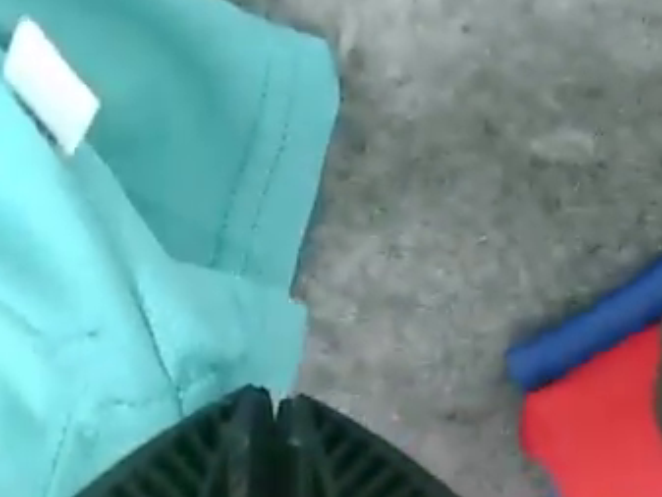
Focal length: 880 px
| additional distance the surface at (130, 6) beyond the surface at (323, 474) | 6.1 centimeters |
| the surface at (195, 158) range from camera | 17.9 centimeters |
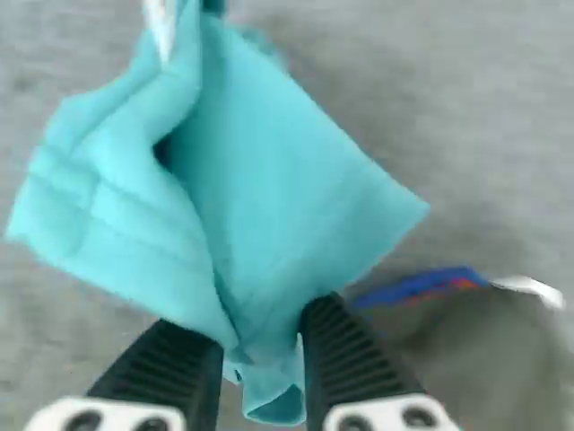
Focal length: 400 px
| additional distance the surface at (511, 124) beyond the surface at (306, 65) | 5.2 centimeters |
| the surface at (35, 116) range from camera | 24.7 centimeters |
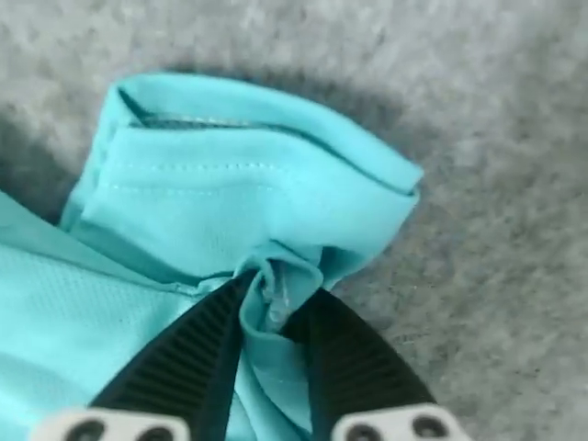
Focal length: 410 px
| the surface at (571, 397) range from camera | 14.3 centimeters |
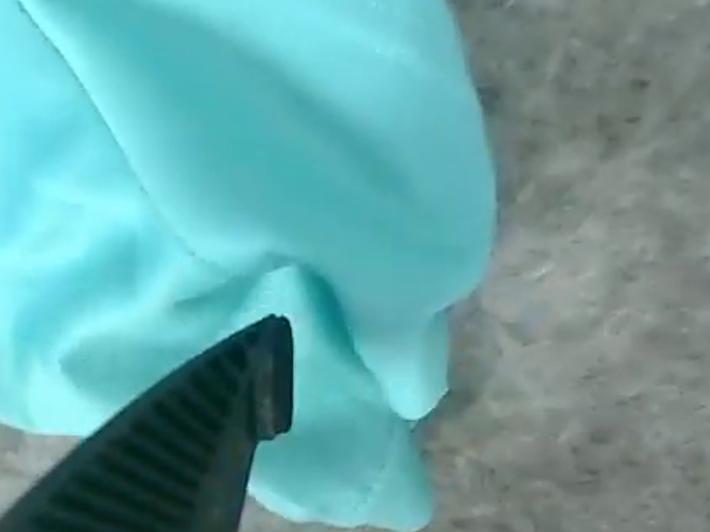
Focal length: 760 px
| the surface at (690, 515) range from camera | 22.7 centimeters |
